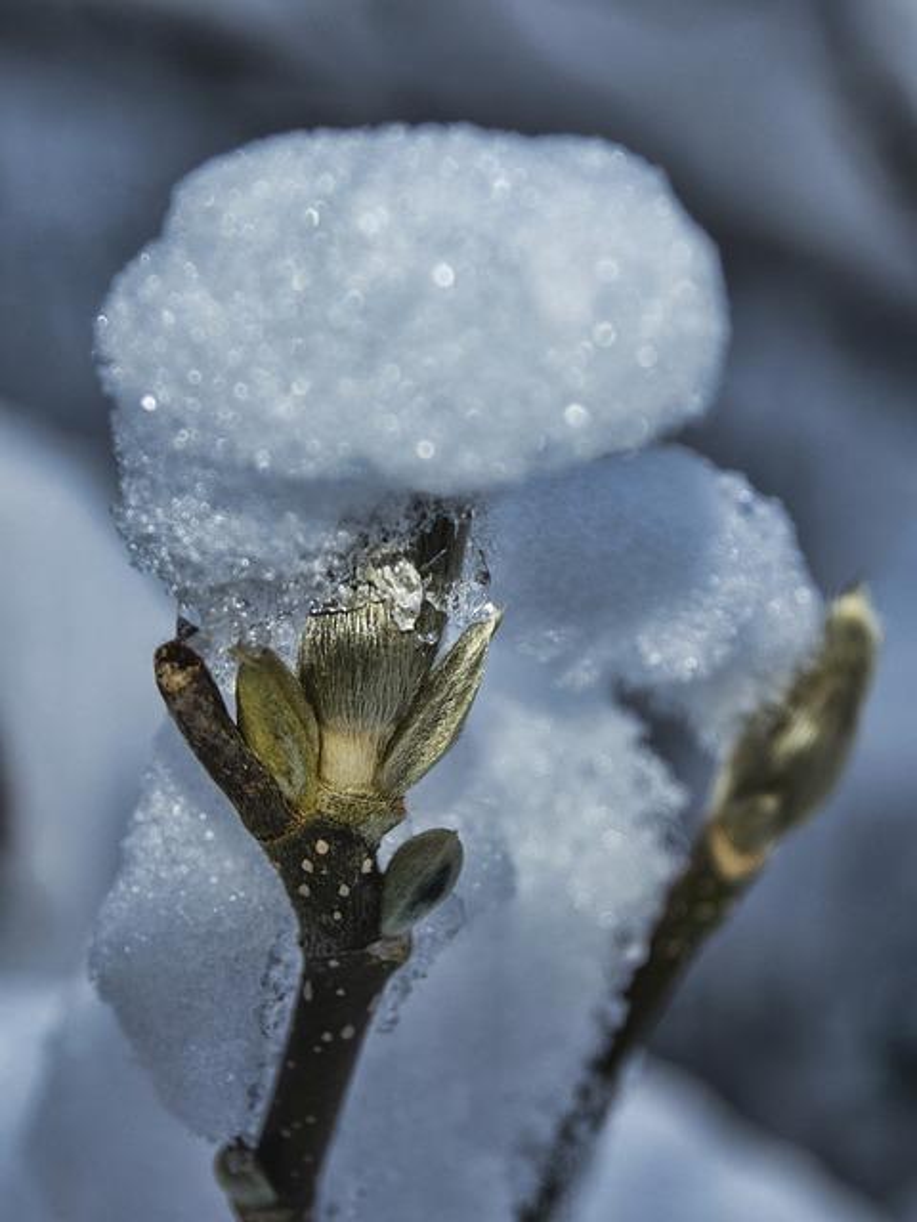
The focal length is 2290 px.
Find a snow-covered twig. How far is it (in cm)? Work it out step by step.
Pixel: (329, 831)
Edges: (289, 1221), (438, 516)
Size in pixels = √((438 - 289)² + (1221 - 516)²) = 721 px
Real size ≈ 5.5 cm
Distance = focal length × real size / size in pixels = 2290 × 5.5 / 721 = 17.5 cm
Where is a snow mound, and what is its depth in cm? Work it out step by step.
Pixel: (396, 333)
Edges: (115, 413), (705, 241)
Size in pixels = √((705 - 115)² + (413 - 241)²) = 615 px
Real size ≈ 4.6 cm
Distance = focal length × real size / size in pixels = 2290 × 4.6 / 615 = 17.1 cm
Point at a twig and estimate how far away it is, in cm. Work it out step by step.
Pixel: (725, 865)
Edges: (524, 1221), (868, 602)
Size in pixels = √((868 - 524)² + (1221 - 602)²) = 708 px
Real size ≈ 6.9 cm
Distance = focal length × real size / size in pixels = 2290 × 6.9 / 708 = 22.3 cm
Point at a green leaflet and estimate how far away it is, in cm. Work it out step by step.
Pixel: (438, 711)
Edges: (390, 791), (493, 615)
Size in pixels = √((493 - 390)² + (791 - 615)²) = 204 px
Real size ≈ 1.5 cm
Distance = focal length × real size / size in pixels = 2290 × 1.5 / 204 = 16.8 cm
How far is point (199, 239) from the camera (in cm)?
17.5
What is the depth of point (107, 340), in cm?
17.5
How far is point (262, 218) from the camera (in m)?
0.17
